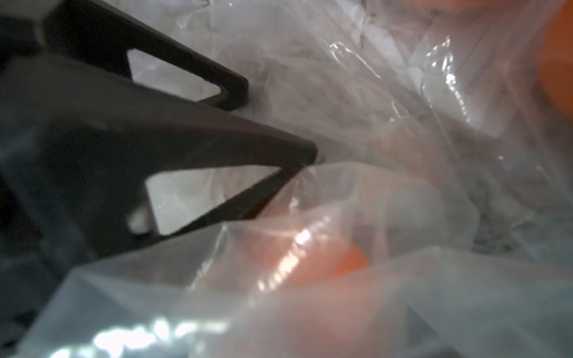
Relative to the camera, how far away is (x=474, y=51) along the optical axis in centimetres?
10.2

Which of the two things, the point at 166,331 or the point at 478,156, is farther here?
the point at 478,156

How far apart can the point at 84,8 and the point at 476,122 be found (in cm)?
17.2

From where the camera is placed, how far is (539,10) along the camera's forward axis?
9.4cm

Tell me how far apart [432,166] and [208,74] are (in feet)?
0.406

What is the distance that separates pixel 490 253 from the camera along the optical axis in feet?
0.331

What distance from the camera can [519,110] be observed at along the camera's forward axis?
0.318ft

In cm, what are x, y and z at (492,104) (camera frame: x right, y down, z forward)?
(9.4, -3.2, 10.0)

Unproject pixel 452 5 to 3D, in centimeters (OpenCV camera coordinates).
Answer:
(7.9, -7.7, 10.4)

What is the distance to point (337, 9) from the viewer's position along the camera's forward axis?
0.409ft

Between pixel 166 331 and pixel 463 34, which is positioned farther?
pixel 463 34

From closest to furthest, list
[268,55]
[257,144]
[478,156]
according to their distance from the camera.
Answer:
[257,144] < [478,156] < [268,55]

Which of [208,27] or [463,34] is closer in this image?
[463,34]

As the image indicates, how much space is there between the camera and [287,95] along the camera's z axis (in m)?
0.133

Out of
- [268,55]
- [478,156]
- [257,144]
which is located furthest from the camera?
[268,55]

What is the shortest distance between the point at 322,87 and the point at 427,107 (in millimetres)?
55

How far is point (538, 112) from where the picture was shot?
0.095 metres

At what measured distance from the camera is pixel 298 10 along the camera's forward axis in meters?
0.132

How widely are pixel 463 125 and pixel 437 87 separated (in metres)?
0.021

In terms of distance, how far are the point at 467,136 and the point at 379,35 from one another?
0.065 metres

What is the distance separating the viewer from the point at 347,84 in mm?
122

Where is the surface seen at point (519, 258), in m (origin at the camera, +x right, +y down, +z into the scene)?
(0.104, 0.033, 0.098)

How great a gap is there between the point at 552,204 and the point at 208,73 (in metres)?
0.170
